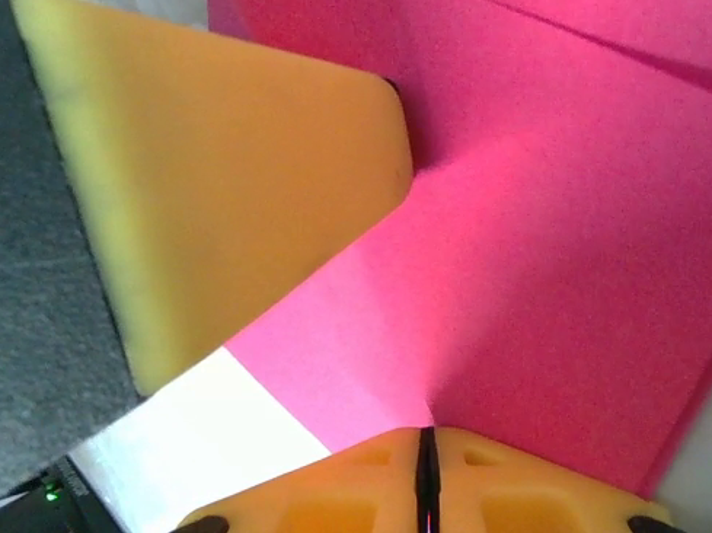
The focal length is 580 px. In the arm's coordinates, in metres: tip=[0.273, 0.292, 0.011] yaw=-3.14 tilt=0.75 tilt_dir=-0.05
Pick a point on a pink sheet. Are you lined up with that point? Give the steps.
Pink sheet: at (639, 73)
Where the gripper would land, going straight down: (438, 450)
Error right in the image ≈ 0.025 m
Error up in the image ≈ 0.062 m
Image right, in the arm's axes = (cos(yaw), sin(yaw)) = (cos(-3.14), sin(-3.14)) = (-1.000, -0.002)
Image up, in the arm's axes = (-sin(yaw), cos(yaw)) = (0.002, -1.000)
Move = error right × image right + error up × image up = 0.025 × (-1.000, -0.002) + 0.062 × (0.002, -1.000) = (-0.025, -0.062) m
New position = tip + move = (0.273, 0.292) + (-0.025, -0.062) = (0.248, 0.230) m
Length of the move = √((-0.025)² + (-0.062)²) = 0.067 m
Lined up (within 0.02 m)? 0.067 ≥ 0.02, so no
